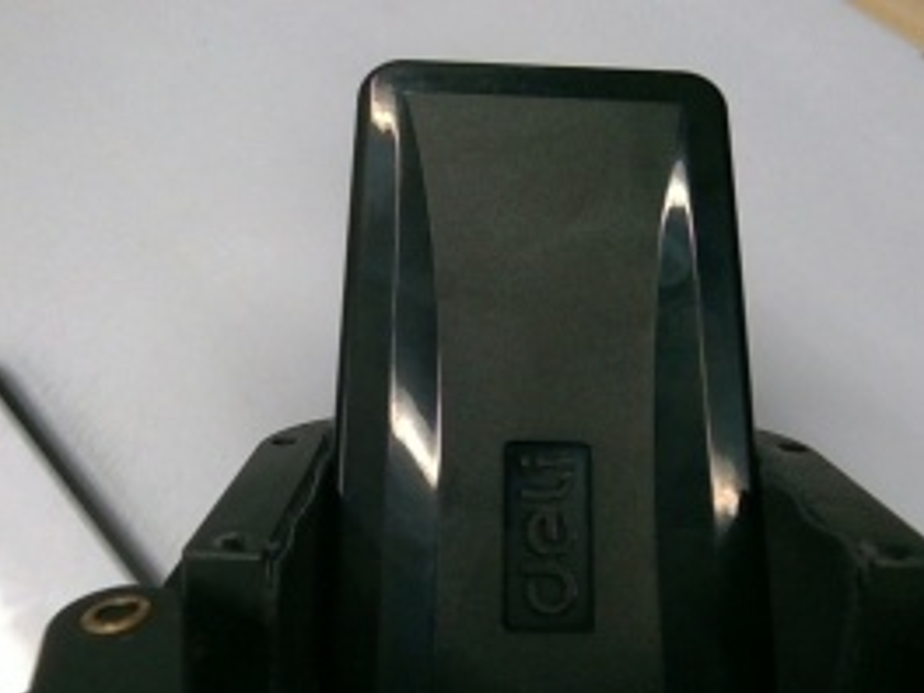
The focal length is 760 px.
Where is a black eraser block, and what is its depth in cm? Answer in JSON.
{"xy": [540, 460], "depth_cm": 7.7}
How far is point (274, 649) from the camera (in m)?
0.063
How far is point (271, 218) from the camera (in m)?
0.201
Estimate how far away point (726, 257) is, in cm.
8.3
